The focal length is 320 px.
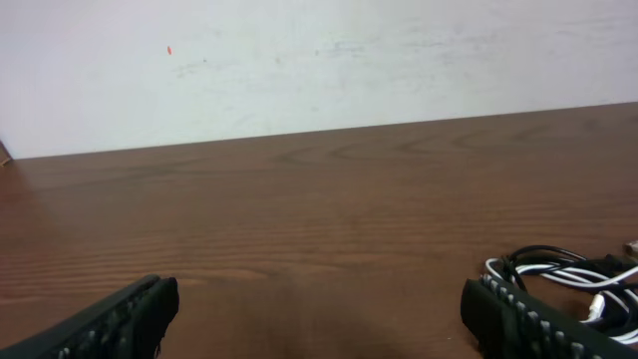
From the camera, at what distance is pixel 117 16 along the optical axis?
505 millimetres

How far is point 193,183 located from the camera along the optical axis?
481mm

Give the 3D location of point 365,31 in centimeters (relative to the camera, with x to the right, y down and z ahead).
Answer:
(7.4, -24.9, 54.1)

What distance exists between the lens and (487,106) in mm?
621

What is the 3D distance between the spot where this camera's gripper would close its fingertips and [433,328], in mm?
206

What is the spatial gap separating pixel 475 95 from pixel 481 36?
0.10m

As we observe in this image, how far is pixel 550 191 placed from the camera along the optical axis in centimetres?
40.0

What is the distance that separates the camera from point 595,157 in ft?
1.52

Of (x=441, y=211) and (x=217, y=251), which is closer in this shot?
(x=217, y=251)

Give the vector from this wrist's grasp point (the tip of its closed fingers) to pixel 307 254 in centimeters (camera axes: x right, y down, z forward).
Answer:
(-1.3, 4.5, 24.5)

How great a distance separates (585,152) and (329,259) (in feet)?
1.41

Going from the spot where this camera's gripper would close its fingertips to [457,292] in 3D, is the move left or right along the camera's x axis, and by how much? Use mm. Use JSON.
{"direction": "right", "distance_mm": 121}

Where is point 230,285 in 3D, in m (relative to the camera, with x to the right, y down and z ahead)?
(-0.087, 0.102, 0.312)

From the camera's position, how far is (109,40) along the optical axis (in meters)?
0.52

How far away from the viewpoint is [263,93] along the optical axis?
22.86 inches

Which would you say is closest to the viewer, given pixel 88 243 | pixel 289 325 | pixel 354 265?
pixel 289 325

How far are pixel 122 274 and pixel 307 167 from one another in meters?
0.28

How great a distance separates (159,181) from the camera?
49.5cm

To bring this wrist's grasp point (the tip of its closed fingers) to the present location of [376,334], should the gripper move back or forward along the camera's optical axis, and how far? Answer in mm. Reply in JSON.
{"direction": "forward", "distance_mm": 163}

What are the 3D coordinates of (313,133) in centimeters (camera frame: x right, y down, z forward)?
(-1.5, -8.8, 60.9)

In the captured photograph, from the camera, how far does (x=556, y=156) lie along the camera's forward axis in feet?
1.55

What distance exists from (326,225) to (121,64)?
454 mm

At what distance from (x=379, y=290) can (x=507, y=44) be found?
0.52 meters

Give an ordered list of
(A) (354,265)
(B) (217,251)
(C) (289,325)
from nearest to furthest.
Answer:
1. (C) (289,325)
2. (A) (354,265)
3. (B) (217,251)

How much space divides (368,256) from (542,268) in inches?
6.17

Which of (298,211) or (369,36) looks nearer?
(298,211)
